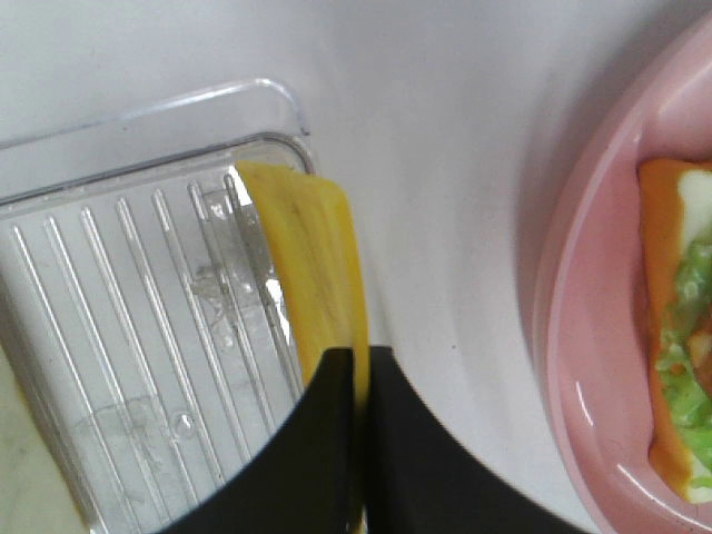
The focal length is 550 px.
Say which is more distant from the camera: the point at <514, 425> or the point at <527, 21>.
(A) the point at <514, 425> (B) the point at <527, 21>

(A)

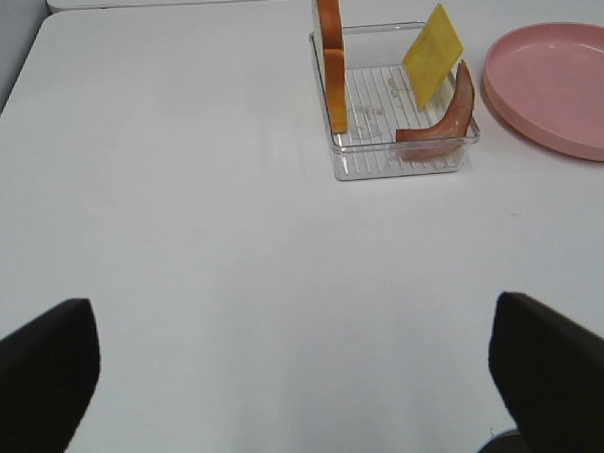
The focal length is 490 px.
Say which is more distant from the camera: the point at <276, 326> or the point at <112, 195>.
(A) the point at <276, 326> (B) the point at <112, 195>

(B)

